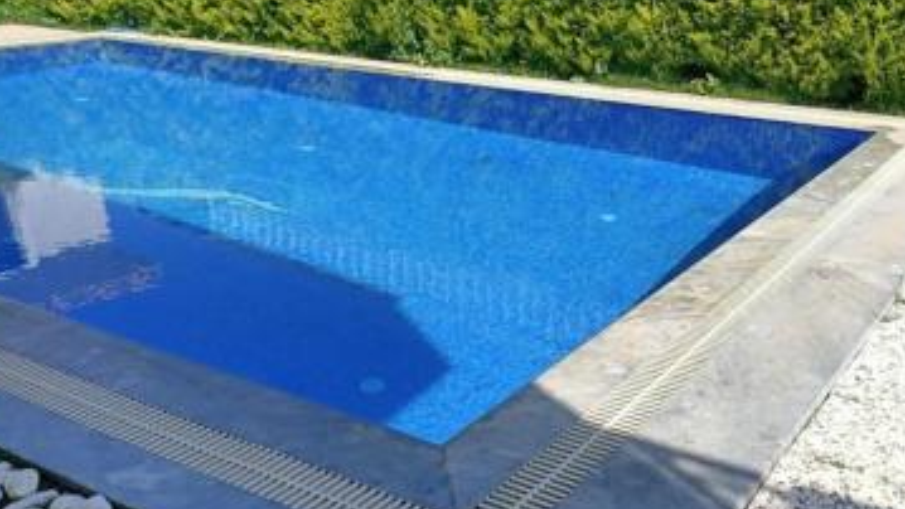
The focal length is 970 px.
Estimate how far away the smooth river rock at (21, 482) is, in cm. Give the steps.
Endpoints: (2, 483), (40, 483)
Real size ≈ 13.2 cm
Size in the image = 40 - 2 = 38 px
Depth = focal length · real size / size in the image = 970 · 13.2 / 38 = 336.9 cm
